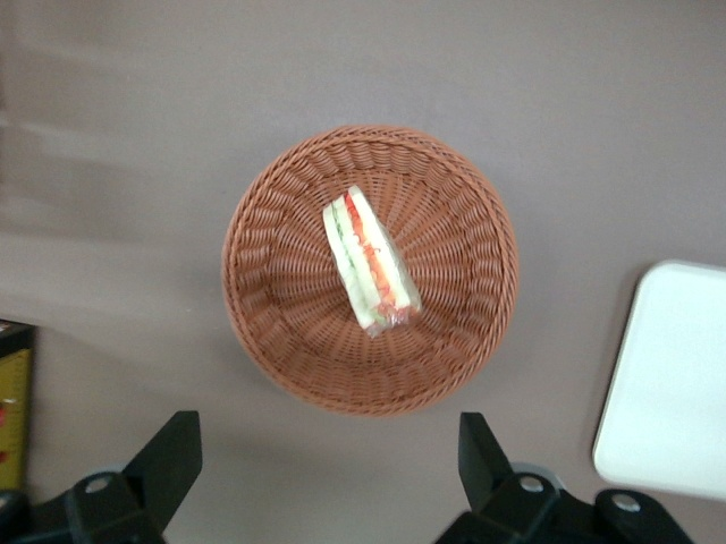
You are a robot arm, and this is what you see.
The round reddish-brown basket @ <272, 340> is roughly 29 cm across.
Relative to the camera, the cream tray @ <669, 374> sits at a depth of 50 cm.
